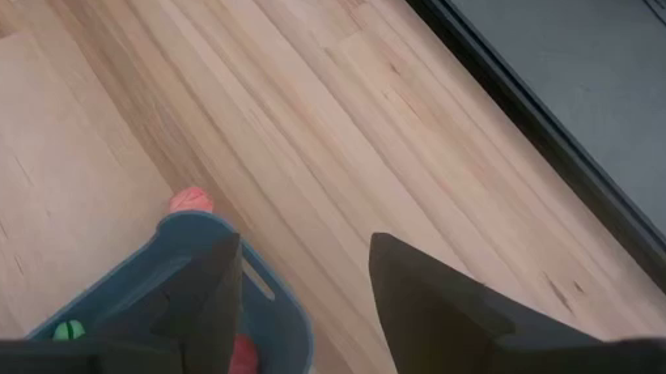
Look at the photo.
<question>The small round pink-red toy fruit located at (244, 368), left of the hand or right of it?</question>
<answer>Left for the small round pink-red toy fruit located at (244, 368).</answer>
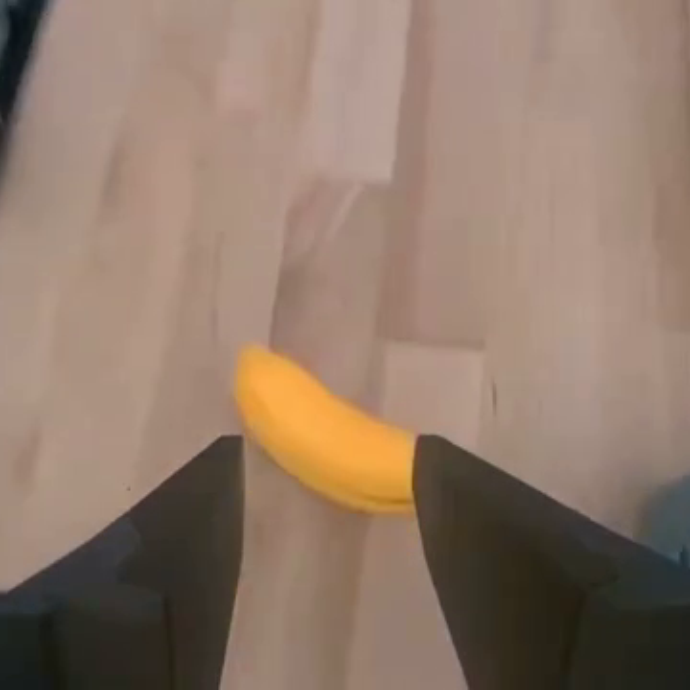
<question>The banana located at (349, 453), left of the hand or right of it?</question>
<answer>Right for the banana located at (349, 453).</answer>
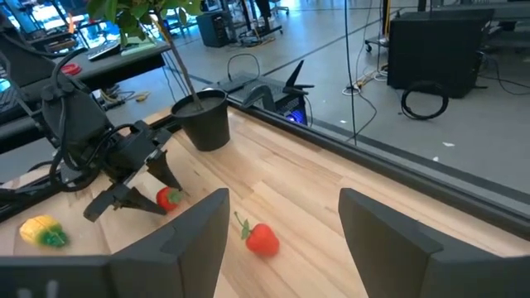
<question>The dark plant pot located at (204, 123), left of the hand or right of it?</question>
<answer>Left for the dark plant pot located at (204, 123).</answer>
